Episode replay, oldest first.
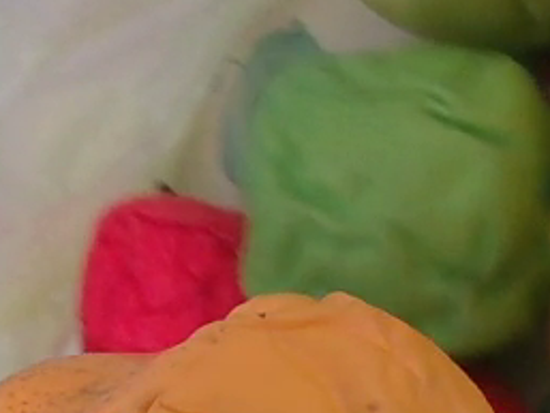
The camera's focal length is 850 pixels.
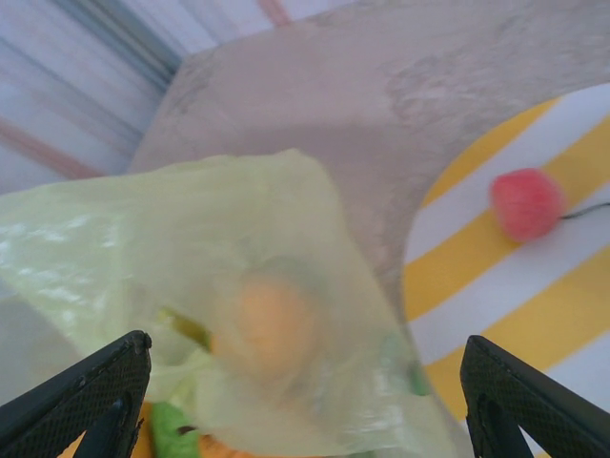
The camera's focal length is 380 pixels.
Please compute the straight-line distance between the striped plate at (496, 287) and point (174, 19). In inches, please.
distance from the striped plate at (496, 287) to point (174, 19) is roughly 24.5 inches
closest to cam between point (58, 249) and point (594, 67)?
Of point (58, 249) and point (594, 67), nearest the camera position is point (58, 249).
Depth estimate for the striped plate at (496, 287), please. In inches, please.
The striped plate at (496, 287) sits 9.3 inches from the camera.
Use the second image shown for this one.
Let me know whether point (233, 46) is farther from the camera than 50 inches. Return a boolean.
False
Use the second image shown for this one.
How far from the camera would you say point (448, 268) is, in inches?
The distance from the camera to point (448, 268) is 10.1 inches.
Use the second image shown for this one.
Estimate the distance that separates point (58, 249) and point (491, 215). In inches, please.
Measured in 3D, the distance from point (58, 249) to point (491, 215) is 10.2 inches.
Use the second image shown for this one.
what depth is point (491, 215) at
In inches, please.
The estimated depth of point (491, 215) from the camera is 10.1 inches.
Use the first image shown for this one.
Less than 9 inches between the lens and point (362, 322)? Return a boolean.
True
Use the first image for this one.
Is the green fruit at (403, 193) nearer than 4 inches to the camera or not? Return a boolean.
False
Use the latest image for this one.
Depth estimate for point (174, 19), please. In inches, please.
From where the picture was taken, point (174, 19) is about 23.9 inches away.
